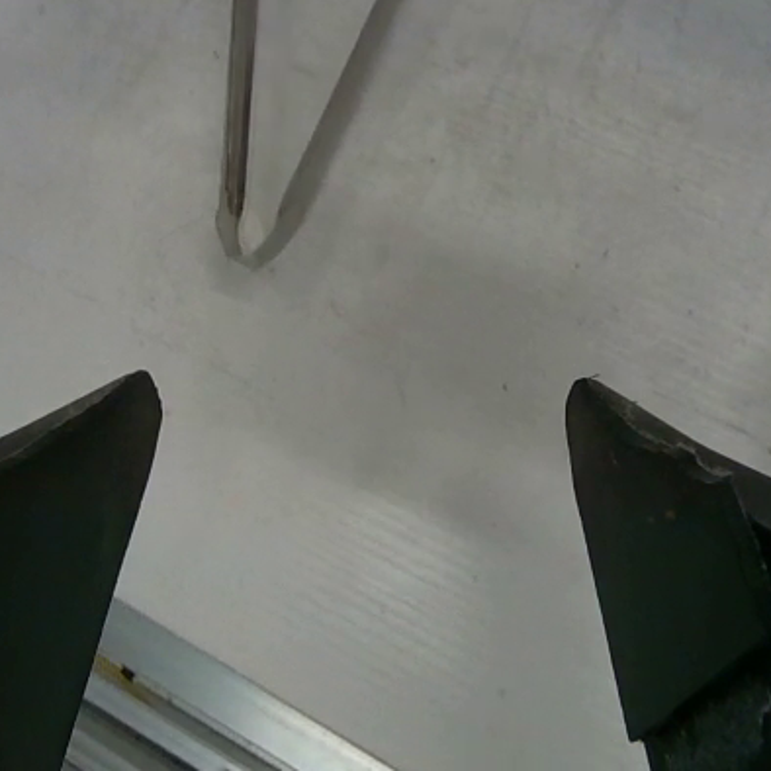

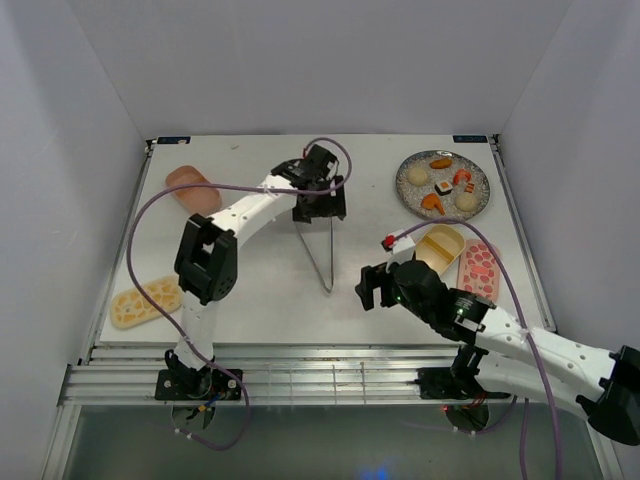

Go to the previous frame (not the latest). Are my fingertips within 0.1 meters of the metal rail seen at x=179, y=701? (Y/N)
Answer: N.
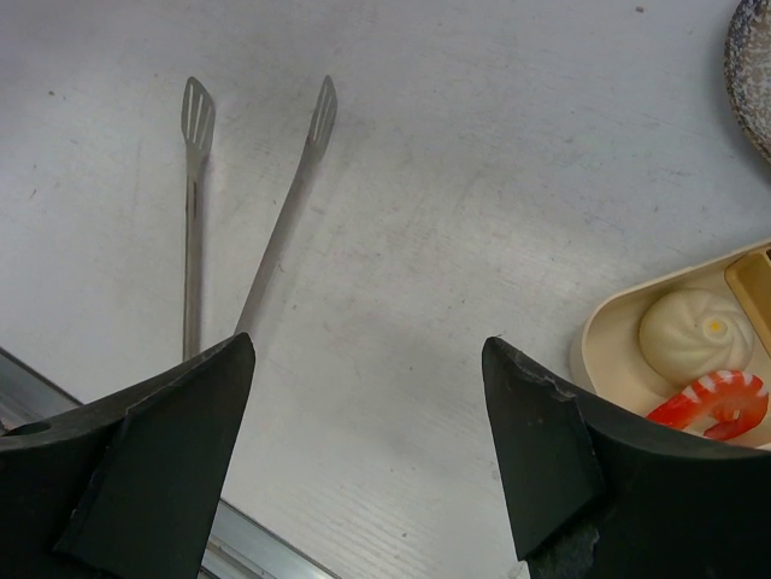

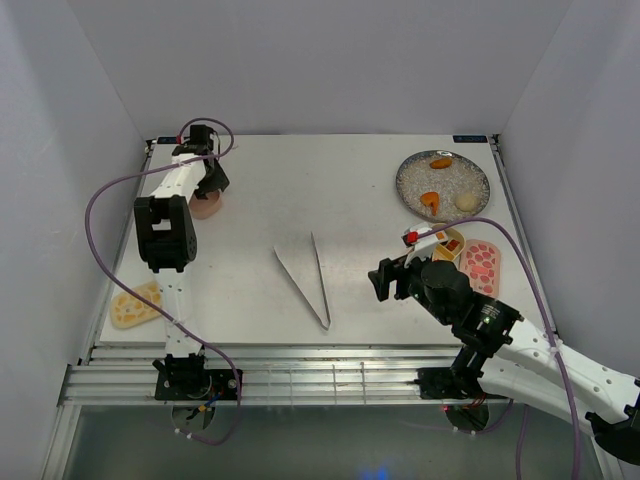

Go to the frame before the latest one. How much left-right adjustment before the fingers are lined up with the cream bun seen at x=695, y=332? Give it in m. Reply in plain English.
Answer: Measured sideways from the fingers, the position of the cream bun seen at x=695, y=332 is 0.181 meters to the right.
